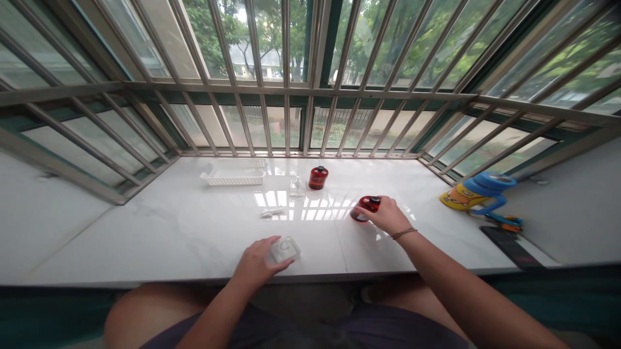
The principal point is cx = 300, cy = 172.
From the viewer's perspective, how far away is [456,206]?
0.597m

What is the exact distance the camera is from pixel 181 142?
33.54 inches

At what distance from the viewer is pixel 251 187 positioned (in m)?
0.668

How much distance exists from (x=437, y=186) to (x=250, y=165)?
100.8 centimetres

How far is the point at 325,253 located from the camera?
0.441 meters

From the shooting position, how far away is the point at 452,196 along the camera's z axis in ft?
1.971

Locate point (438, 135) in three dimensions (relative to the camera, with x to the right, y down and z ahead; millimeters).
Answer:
(755, -265, 817)

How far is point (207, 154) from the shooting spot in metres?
0.850

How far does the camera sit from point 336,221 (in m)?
0.538

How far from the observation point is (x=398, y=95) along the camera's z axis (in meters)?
0.600

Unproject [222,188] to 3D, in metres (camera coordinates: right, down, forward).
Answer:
(-0.347, 0.094, 0.665)

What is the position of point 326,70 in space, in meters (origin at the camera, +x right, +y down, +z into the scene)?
(0.100, -0.515, 0.574)

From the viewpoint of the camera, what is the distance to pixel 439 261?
0.304 m

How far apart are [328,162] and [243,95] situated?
624 mm
